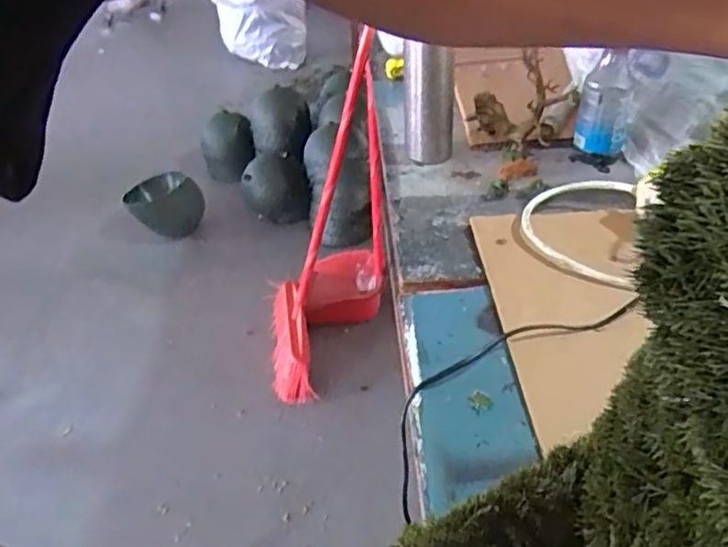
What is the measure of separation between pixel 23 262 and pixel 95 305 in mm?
396

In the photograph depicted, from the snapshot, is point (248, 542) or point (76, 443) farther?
point (76, 443)

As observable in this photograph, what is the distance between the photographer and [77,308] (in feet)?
6.479

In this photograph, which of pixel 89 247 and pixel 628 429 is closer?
pixel 628 429

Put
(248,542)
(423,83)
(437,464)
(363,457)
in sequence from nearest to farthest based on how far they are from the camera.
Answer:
(437,464) < (423,83) < (248,542) < (363,457)

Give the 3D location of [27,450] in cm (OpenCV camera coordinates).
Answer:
(-77.2, 40.4, 145.6)

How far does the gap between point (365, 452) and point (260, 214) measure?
1.180 metres

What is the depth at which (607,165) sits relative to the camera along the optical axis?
81.7 centimetres

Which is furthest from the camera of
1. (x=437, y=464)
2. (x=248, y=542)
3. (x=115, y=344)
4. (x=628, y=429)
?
(x=115, y=344)

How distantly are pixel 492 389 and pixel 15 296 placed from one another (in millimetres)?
1890

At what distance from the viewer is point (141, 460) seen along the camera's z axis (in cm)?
143.9

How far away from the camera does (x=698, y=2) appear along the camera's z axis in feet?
0.403

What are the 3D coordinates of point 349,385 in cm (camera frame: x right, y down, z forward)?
(-3.5, 27.8, 157.1)

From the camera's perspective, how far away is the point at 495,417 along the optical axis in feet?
1.597

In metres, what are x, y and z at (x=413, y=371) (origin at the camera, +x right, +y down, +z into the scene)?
(0.042, 0.082, 0.534)

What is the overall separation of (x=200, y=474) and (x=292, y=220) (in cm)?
107.8

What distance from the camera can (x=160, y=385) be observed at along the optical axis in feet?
5.391

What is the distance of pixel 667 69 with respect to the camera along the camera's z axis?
788mm

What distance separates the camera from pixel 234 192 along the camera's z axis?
2470 mm

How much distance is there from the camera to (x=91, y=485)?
4.512 ft

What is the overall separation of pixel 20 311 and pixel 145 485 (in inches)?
33.62

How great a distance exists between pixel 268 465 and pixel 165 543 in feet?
0.848
